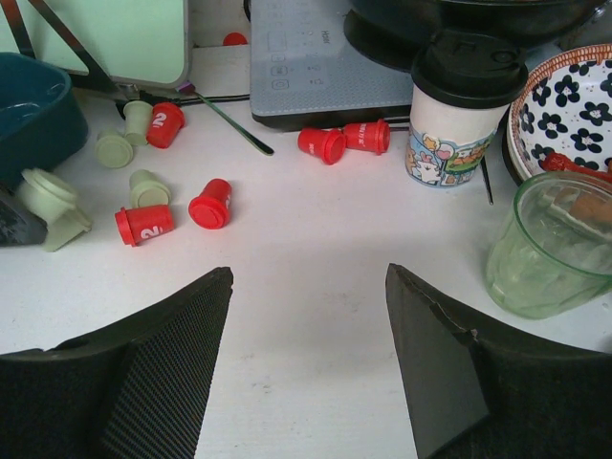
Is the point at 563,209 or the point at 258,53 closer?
the point at 563,209

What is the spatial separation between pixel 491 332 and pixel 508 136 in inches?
11.73

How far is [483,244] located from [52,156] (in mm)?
435

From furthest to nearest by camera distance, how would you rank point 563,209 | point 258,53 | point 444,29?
point 258,53
point 444,29
point 563,209

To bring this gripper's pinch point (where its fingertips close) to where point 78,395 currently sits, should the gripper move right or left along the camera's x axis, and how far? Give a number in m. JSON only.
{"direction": "left", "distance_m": 0.029}

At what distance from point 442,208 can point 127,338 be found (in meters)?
0.32

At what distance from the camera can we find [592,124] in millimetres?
350

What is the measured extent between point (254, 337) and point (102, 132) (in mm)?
281

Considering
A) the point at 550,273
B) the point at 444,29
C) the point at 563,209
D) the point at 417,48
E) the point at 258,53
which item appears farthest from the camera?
the point at 258,53

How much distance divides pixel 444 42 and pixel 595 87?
0.590 feet

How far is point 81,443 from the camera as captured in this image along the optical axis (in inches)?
2.40

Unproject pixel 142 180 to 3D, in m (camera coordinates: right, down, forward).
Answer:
(-0.156, -0.048, 0.350)

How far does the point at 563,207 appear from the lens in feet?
0.89

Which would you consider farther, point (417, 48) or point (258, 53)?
point (258, 53)

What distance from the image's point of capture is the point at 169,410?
0.09 meters

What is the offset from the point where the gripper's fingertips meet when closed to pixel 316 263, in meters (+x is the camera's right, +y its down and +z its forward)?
(0.013, 0.009, 0.177)

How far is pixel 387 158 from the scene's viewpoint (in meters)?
0.40

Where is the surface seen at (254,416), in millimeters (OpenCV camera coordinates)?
(-37, 127, 258)

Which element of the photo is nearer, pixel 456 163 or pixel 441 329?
pixel 441 329

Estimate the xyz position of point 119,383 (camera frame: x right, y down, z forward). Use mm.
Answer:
(-34, 27, 67)

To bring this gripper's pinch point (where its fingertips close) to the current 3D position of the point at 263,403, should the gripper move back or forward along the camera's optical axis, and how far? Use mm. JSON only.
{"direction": "forward", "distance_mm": 114}

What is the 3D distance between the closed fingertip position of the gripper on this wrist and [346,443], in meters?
0.16

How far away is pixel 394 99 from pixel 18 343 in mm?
392

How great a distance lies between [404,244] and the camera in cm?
33.4

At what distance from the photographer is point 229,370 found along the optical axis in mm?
276

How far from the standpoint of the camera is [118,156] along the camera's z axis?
38.9 centimetres

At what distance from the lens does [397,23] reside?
35.4 cm
